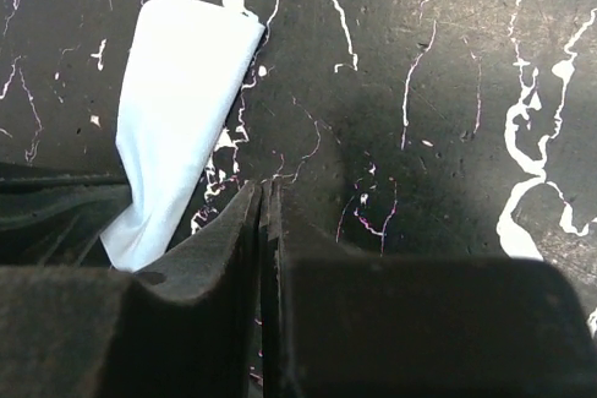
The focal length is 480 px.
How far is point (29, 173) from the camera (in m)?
0.20
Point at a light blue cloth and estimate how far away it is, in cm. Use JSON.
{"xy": [195, 47], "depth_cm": 22.8}
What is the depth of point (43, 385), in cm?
2.9
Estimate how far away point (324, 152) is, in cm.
21.4
